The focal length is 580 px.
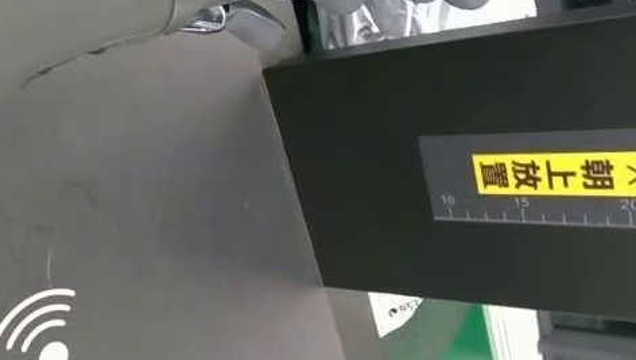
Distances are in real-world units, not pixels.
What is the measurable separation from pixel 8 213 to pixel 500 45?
0.197 meters

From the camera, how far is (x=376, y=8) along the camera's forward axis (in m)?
0.342

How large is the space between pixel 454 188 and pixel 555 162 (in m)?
0.050

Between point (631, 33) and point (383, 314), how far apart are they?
0.267 metres

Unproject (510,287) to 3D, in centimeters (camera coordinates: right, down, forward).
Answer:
(9.4, 5.2, 28.2)

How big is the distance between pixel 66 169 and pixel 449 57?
0.536 ft

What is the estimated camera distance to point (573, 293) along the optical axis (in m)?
0.264

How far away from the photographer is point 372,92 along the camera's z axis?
11.11 inches

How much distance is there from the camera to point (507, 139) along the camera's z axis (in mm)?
251

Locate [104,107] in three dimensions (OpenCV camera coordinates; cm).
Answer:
(-8.6, -3.0, 23.7)

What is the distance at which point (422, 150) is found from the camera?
27.9 centimetres

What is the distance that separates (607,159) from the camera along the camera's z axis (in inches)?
9.05

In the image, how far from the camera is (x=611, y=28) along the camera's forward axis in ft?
0.688

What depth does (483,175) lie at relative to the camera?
0.266 metres

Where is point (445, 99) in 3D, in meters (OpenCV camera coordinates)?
(0.058, -0.037, 0.261)

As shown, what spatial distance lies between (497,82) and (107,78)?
0.534 feet

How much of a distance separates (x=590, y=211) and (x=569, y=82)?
0.187 ft

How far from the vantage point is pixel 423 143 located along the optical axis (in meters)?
0.277
